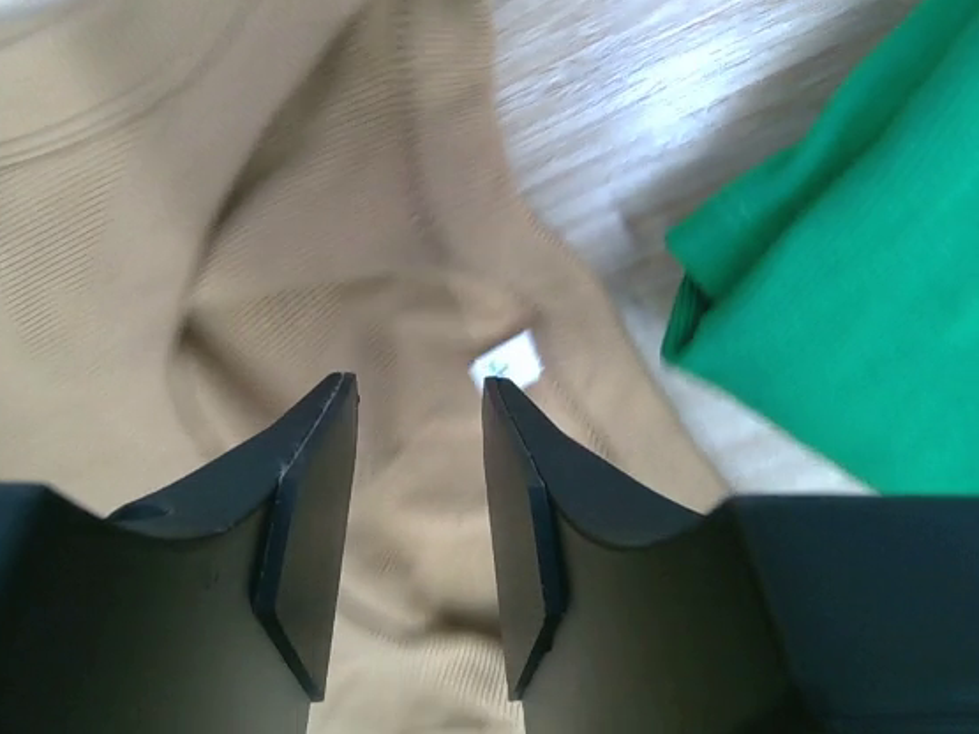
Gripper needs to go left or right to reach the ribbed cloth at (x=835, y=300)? right
